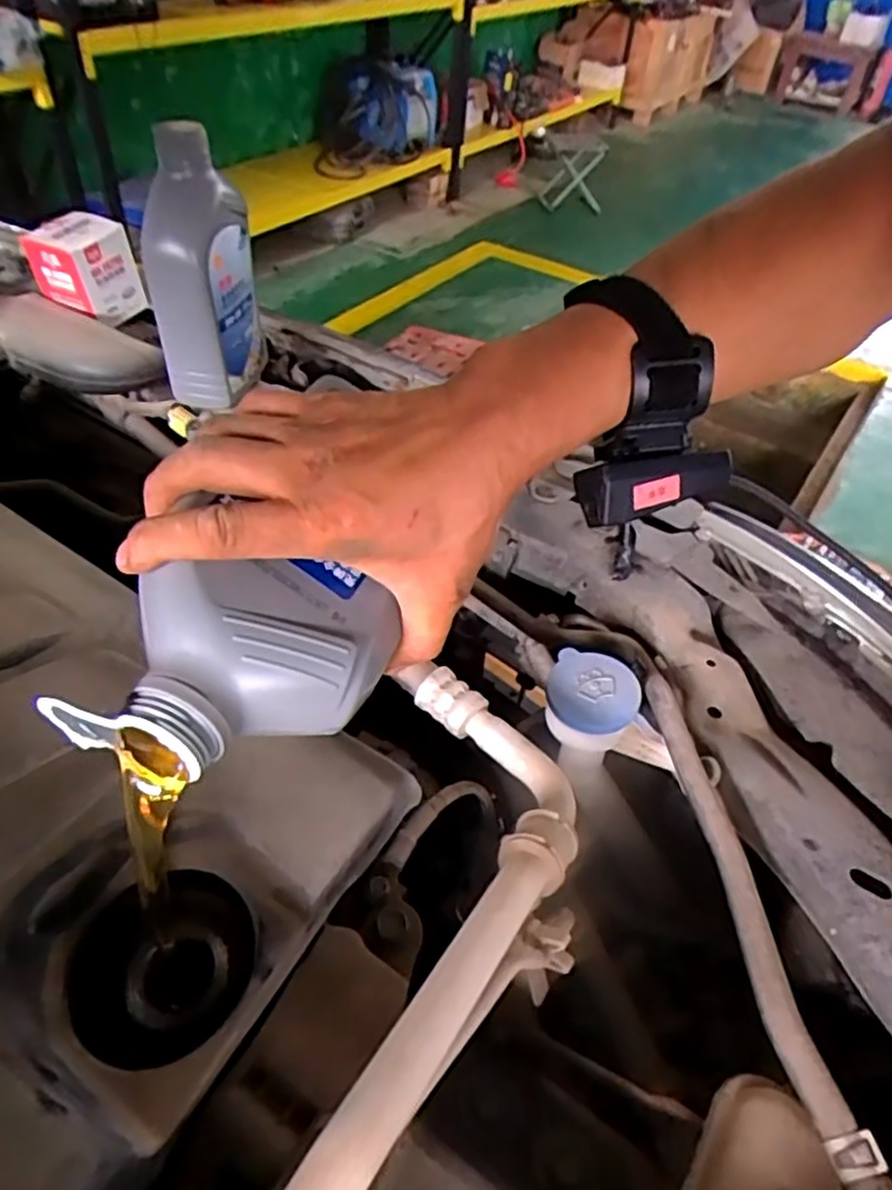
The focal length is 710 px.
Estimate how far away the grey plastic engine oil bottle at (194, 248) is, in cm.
63.0
